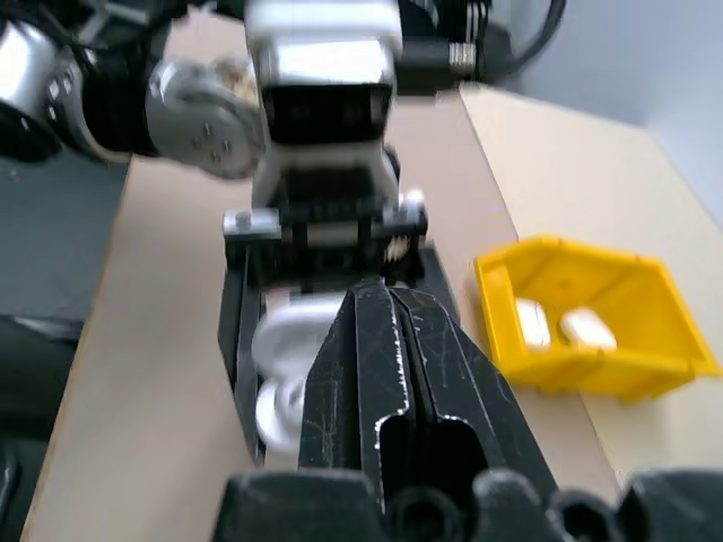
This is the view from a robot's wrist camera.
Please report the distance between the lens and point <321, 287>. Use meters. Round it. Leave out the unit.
0.17
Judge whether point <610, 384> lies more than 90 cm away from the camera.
No.
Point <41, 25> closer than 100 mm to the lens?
No.
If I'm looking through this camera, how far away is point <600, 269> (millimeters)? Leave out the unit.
397
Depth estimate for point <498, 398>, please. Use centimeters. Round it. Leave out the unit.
6
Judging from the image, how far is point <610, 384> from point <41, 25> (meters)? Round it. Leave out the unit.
0.46
